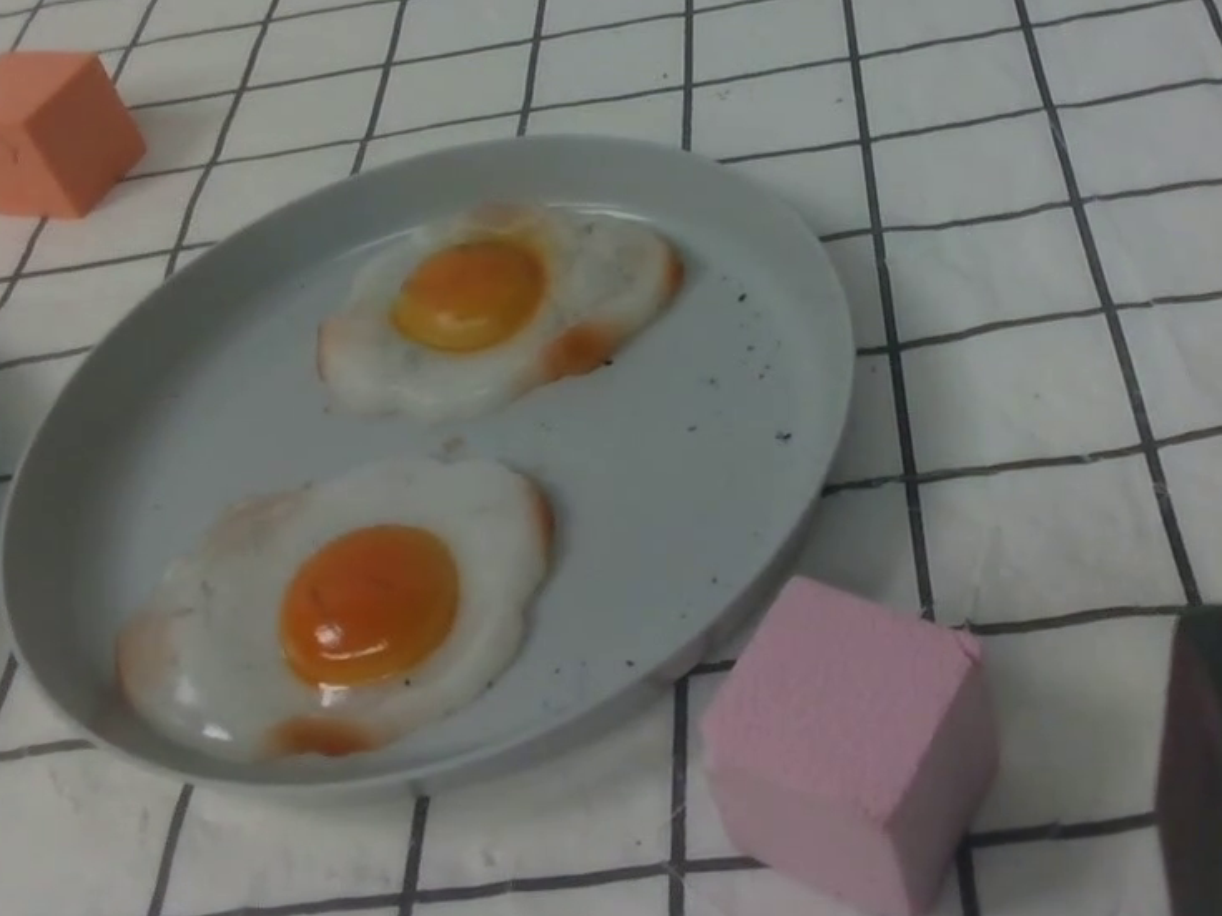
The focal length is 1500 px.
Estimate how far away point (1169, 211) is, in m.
0.35
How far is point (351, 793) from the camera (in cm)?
27.0
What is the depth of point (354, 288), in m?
0.38
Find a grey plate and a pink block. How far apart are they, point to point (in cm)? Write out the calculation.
Grey plate: at (694, 462), depth ≈ 32.2 cm
Pink block: at (848, 745), depth ≈ 22.9 cm
Difference across the image ≈ 4.4 cm
Depth difference = 32.2 - 22.9 = 9.3 cm
Straight-line distance = √(difference across the image² + depth difference²) = √(4.4² + 9.3²) = 10.3 cm
